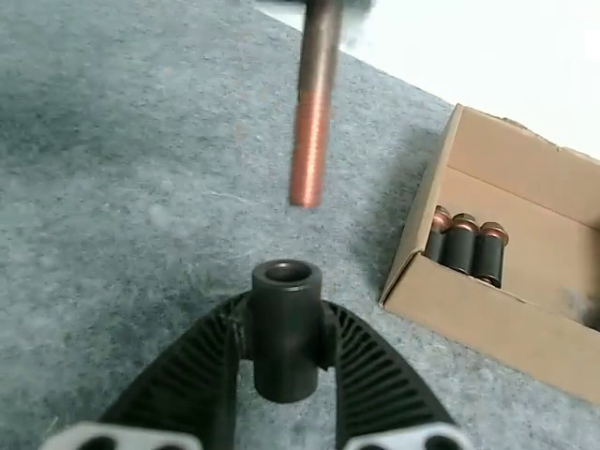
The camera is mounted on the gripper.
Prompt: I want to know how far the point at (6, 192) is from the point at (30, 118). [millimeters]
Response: Between the point at (6, 192) and the point at (30, 118), the distance is 66 millimetres.

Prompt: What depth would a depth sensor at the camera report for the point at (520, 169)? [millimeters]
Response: The camera sees the point at (520, 169) at a depth of 309 millimetres.

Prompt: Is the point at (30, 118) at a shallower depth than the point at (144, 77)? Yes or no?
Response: yes

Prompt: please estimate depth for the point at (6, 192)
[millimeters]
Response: The photo places the point at (6, 192) at a depth of 225 millimetres.

